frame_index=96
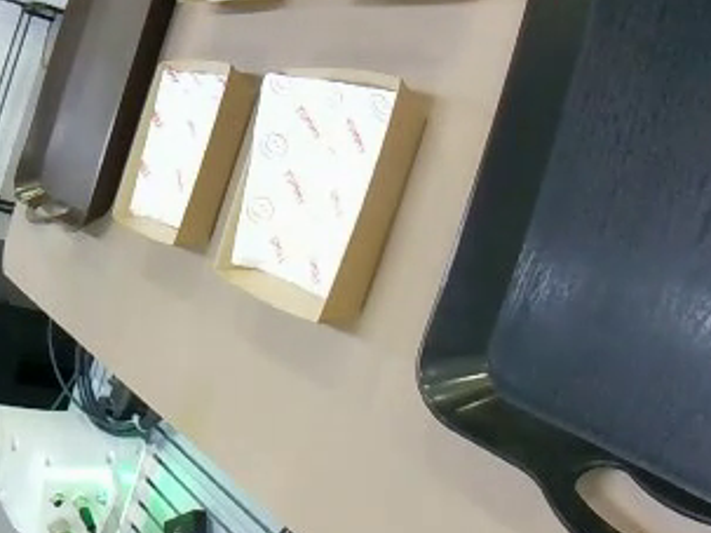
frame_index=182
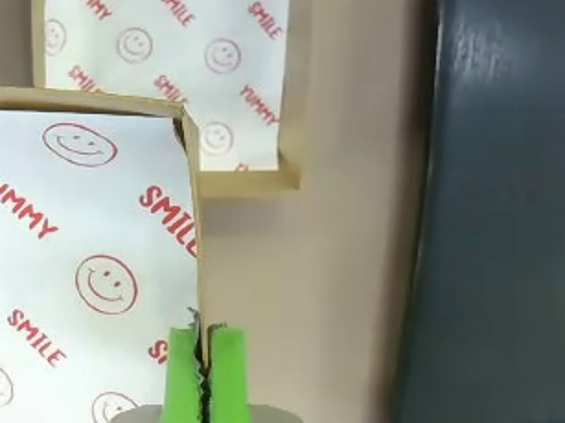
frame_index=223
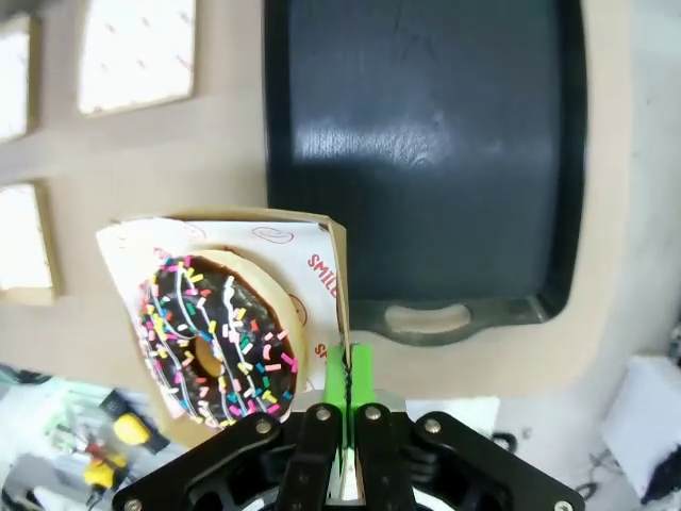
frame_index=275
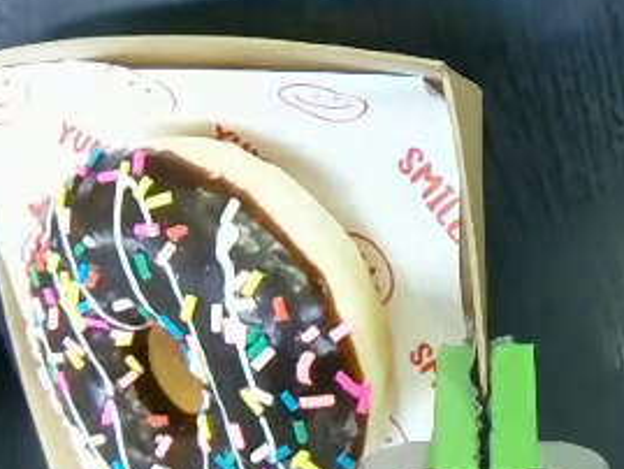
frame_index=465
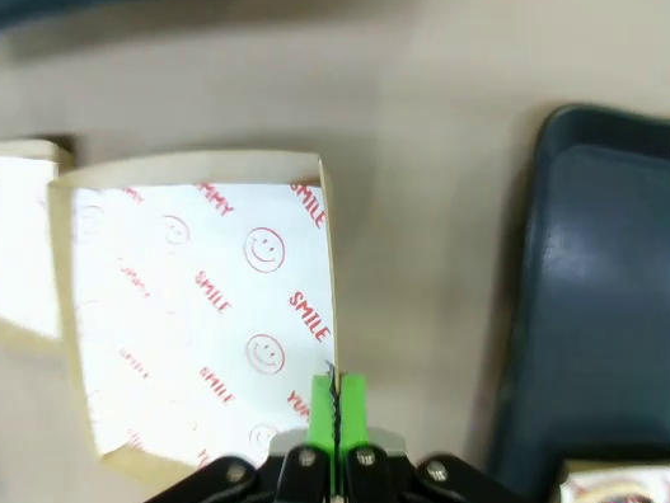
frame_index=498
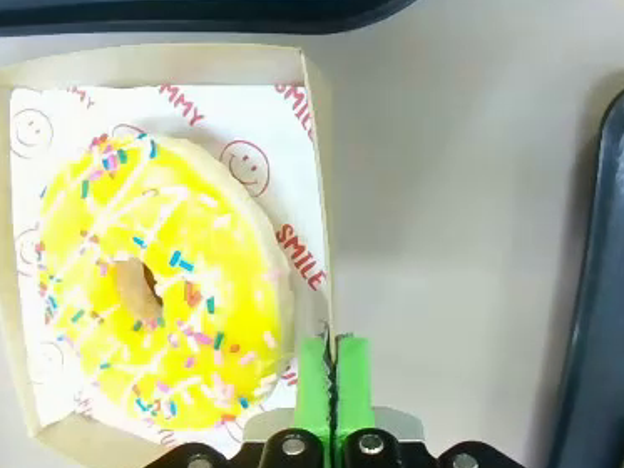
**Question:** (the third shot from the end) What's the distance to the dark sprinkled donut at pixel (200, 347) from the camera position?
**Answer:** Roughly 16.4 centimeters

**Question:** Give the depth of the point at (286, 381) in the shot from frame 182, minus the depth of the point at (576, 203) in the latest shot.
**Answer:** 8.8 centimeters

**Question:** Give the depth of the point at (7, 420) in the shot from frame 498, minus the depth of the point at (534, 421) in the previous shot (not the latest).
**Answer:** 22.0 centimeters

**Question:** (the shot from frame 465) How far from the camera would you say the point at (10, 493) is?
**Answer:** Roughly 35.9 centimeters

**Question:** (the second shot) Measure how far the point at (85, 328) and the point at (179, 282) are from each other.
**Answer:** Roughly 2.8 centimeters

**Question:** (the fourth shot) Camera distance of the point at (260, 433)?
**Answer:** Roughly 16.8 centimeters

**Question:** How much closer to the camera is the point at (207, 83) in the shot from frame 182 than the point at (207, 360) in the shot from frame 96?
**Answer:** 27.0 centimeters

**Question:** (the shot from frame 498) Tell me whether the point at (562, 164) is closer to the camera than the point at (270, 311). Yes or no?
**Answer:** No

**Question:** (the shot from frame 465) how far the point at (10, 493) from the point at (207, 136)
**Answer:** Roughly 43.6 centimeters

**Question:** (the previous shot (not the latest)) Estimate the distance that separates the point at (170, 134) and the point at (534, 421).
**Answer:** Roughly 29.0 centimeters

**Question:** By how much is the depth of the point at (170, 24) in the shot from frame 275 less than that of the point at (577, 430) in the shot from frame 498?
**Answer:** 15.1 centimeters

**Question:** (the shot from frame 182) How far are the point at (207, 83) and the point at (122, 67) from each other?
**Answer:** Roughly 4.4 centimeters

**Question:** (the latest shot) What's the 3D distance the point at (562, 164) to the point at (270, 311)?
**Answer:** Roughly 22.8 centimeters

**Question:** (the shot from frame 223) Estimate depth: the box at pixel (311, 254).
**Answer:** Roughly 14.3 centimeters

